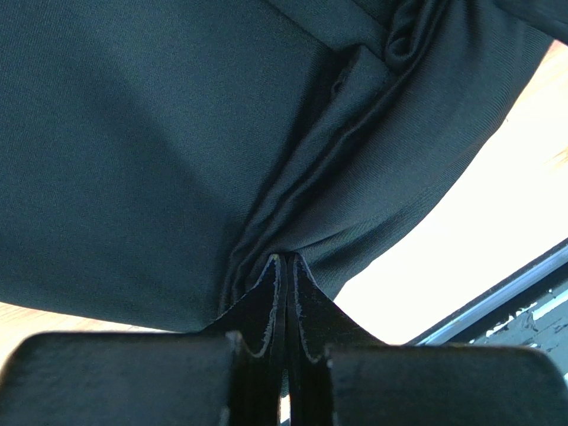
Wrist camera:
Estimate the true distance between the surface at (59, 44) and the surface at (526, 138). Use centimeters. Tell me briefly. Around 18.9 cm.
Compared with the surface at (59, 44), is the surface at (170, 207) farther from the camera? Yes.
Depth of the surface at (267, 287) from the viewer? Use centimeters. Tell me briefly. About 10.8 cm.
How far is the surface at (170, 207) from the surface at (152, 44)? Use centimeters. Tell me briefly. About 5.3 cm apart.
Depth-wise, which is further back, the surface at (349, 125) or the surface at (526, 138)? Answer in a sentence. The more distant is the surface at (526, 138).
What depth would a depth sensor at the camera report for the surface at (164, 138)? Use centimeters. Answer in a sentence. It's 12.3 cm away.
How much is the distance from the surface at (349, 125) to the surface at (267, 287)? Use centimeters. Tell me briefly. Roughly 6.4 cm.
